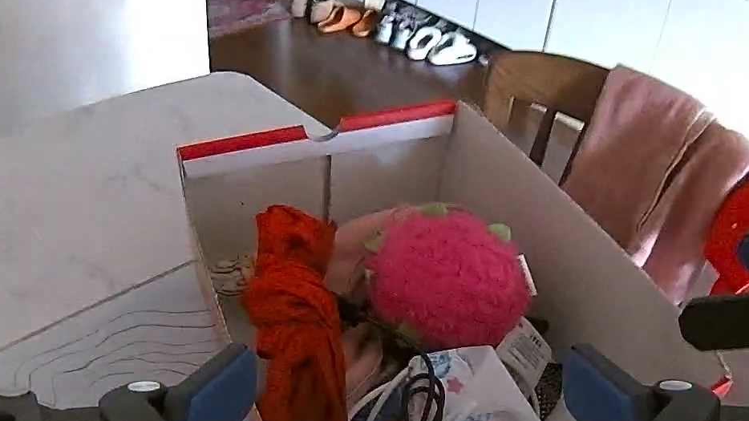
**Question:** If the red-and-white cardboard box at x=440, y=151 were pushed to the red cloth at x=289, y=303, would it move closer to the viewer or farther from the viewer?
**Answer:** closer

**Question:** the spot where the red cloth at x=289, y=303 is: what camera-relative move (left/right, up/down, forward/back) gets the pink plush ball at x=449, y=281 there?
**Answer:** left 8.1 centimeters, then down 0.9 centimeters, then back 1.9 centimeters

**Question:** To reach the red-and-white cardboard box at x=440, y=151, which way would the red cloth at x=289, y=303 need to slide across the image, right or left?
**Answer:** right

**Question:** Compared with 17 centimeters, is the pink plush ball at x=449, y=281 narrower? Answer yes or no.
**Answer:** yes

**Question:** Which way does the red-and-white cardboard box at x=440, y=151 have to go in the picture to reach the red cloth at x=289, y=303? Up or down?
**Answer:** down

